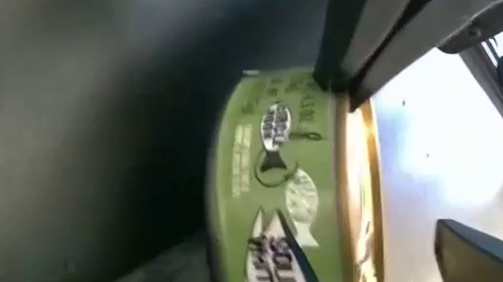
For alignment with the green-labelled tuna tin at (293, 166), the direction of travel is left.
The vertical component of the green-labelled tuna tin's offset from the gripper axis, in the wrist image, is 2.7 cm up.
